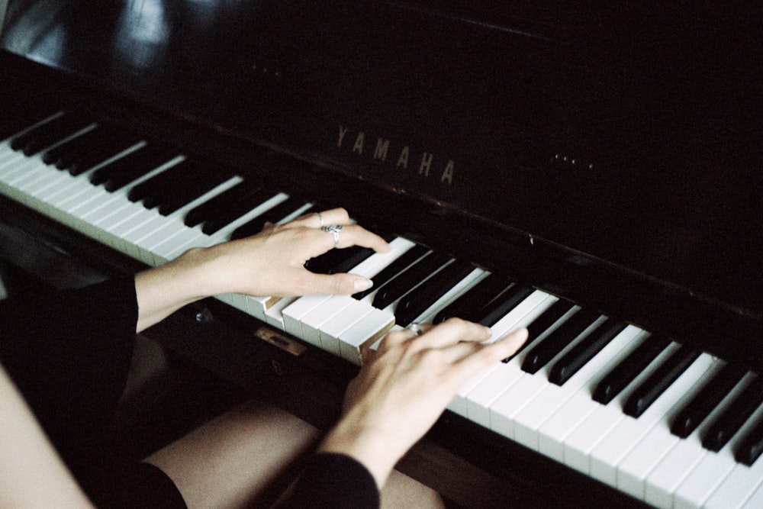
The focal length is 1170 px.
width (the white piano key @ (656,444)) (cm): 2
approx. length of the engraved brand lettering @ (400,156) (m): 0.12
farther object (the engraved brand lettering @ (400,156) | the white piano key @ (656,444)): engraved brand lettering
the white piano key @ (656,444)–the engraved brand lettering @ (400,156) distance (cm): 40
